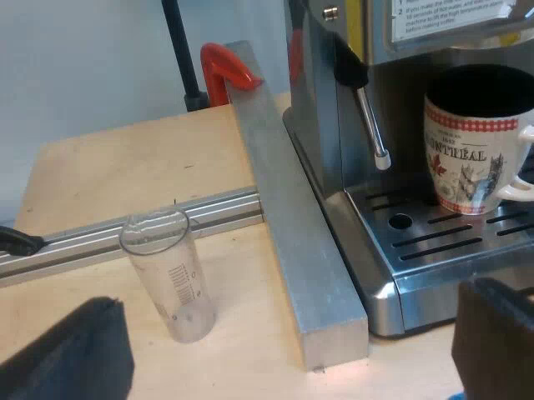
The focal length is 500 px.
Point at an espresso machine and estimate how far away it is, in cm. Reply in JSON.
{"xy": [335, 92], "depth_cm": 40.6}
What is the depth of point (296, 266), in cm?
40.7
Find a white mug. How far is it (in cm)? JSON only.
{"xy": [471, 146], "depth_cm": 35.8}
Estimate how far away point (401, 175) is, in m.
0.46
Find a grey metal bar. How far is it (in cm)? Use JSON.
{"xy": [291, 225], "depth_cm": 44.5}
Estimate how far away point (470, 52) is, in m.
0.40
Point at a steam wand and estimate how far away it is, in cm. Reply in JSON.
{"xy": [371, 125], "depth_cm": 41.6}
